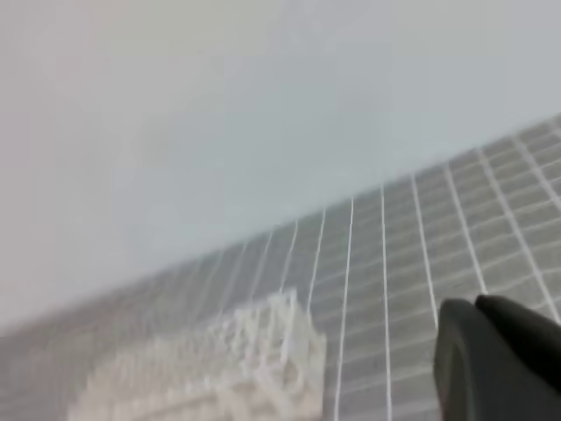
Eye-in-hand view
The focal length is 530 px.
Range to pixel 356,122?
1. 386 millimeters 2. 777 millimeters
2

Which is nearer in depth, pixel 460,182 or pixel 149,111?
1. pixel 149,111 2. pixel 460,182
2

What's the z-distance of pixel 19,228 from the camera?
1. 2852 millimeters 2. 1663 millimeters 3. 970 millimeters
3

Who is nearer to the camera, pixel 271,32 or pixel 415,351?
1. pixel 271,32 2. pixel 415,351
2

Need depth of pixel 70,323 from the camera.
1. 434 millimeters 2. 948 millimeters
2

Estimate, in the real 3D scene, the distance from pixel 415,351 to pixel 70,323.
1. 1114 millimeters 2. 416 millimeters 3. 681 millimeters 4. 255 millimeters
3

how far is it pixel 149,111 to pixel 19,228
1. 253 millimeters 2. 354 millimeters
2

